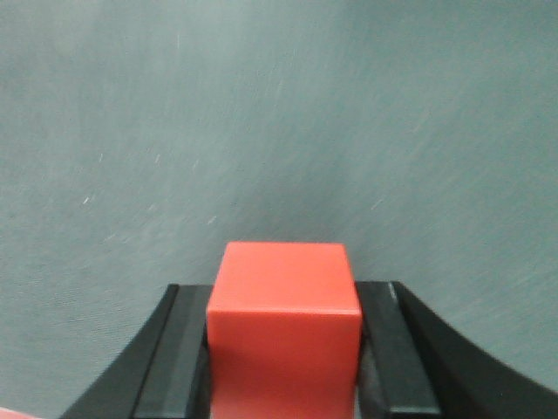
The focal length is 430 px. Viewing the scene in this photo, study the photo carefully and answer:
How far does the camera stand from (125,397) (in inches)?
2.87

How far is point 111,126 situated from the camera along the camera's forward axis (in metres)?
0.349

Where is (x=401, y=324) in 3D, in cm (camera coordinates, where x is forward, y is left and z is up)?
(9.5, -2.7, -2.8)

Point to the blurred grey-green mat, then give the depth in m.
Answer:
(279,122), 0.335 m

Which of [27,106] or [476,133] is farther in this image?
[27,106]

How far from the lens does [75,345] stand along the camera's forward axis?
287 millimetres

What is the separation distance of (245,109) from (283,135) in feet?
0.131

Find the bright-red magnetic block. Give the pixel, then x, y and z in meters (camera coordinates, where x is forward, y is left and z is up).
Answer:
(284, 323), at (0.094, -0.001, -0.028)

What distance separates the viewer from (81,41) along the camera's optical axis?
0.387m

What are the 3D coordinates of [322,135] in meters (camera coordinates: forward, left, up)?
(0.326, -0.033, 0.045)

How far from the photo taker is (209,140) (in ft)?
1.098

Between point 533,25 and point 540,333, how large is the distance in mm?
238

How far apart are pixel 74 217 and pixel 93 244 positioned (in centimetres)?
2.8

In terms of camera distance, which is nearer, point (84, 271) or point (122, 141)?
point (84, 271)

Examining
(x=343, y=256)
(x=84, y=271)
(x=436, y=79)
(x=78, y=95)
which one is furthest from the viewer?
(x=78, y=95)

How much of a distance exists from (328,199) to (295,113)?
0.251ft

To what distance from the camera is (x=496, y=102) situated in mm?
321

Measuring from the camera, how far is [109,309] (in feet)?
0.964

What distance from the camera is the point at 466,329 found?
0.855 feet
